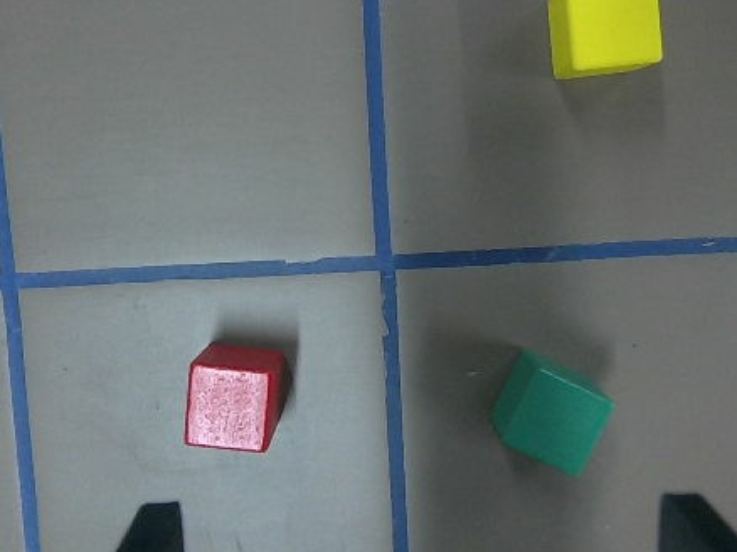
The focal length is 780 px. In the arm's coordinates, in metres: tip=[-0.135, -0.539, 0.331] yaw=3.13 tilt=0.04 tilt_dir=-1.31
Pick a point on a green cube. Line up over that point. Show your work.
Green cube: at (549, 413)
Going straight down, the gripper lands at: (385, 288)
Gap right in the picture ≈ 0.093 m
Gap up in the picture ≈ -0.067 m
Picture right, in the arm's axes = (cos(yaw), sin(yaw)) = (cos(3.13), sin(3.13)) = (-1.000, 0.012)
Picture up, in the arm's axes = (-sin(yaw), cos(yaw)) = (-0.012, -1.000)
Move = gap right × picture right + gap up × picture up = 0.093 × (-1.000, 0.012) + (-0.067) × (-0.012, -1.000) = (-0.092, 0.068) m
Target = tip + move = (-0.135, -0.539) + (-0.092, 0.068) = (-0.227, -0.471) m
Distance to move = √((-0.092)² + 0.068²) = 0.114 m
Lined up to begin with (within 0.02 m)? 0.114 ≥ 0.02, so no
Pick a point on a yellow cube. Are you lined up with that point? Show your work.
Yellow cube: at (603, 17)
Going straight down, the gripper lands at: (385, 288)
Gap right in the picture ≈ 0.122 m
Gap up in the picture ≈ 0.155 m
Picture right, in the arm's axes = (cos(yaw), sin(yaw)) = (cos(3.13), sin(3.13)) = (-1.000, 0.012)
Picture up, in the arm's axes = (-sin(yaw), cos(yaw)) = (-0.012, -1.000)
Move = gap right × picture right + gap up × picture up = 0.122 × (-1.000, 0.012) + 0.155 × (-0.012, -1.000) = (-0.124, -0.154) m
Target = tip + move = (-0.135, -0.539) + (-0.124, -0.154) = (-0.259, -0.693) m
Distance to move = √((-0.124)² + (-0.154)²) = 0.198 m
Lined up (within 0.02 m)? 0.198 ≥ 0.02, so no
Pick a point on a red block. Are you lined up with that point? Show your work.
Red block: at (236, 382)
Going straight down, the gripper lands at: (385, 288)
Gap right in the picture ≈ -0.086 m
Gap up in the picture ≈ -0.046 m
Picture right, in the arm's axes = (cos(yaw), sin(yaw)) = (cos(3.13), sin(3.13)) = (-1.000, 0.012)
Picture up, in the arm's axes = (-sin(yaw), cos(yaw)) = (-0.012, -1.000)
Move = gap right × picture right + gap up × picture up = -0.086 × (-1.000, 0.012) + (-0.046) × (-0.012, -1.000) = (0.087, 0.045) m
Target = tip + move = (-0.135, -0.539) + (0.087, 0.045) = (-0.048, -0.494) m
Distance to move = √(0.087² + 0.045²) = 0.098 m
Lined up (within 0.02 m)? 0.098 ≥ 0.02, so no
